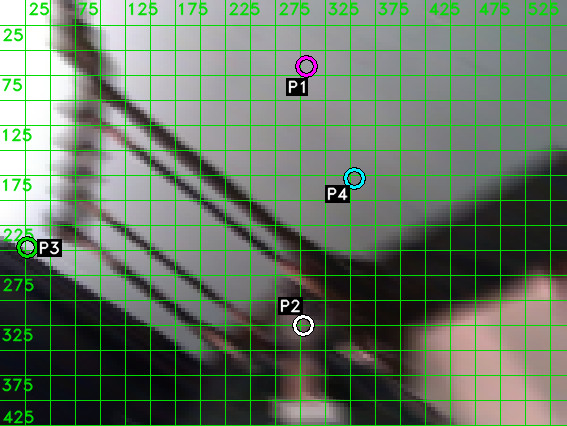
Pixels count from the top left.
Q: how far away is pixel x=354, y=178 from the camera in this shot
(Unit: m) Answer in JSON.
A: {"answer_m": 0.428}
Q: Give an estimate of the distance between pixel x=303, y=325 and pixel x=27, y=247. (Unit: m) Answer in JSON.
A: {"answer_m": 1.196}
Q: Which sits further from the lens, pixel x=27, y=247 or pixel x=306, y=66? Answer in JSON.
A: {"answer": "pixel x=27, y=247"}
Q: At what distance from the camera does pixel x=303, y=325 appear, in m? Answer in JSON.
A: {"answer_m": 0.146}
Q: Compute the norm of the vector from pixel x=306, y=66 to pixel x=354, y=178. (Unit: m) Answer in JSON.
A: {"answer_m": 0.140}
